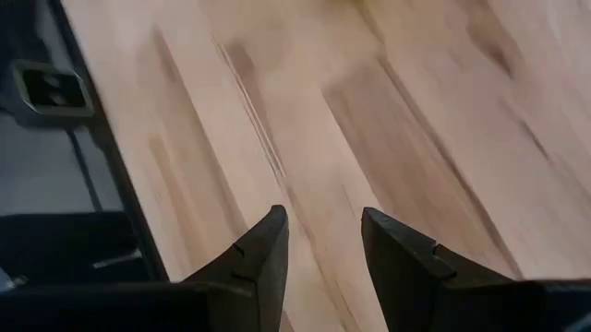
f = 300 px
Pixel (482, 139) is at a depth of 5 inches.
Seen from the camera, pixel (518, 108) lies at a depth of 5 inches.
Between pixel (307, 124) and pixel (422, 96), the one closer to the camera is pixel (422, 96).
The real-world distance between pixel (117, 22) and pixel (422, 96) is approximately 10 inches.
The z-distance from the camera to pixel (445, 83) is 6 inches.
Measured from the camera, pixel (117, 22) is 10 inches away.
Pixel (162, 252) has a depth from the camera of 10 inches.
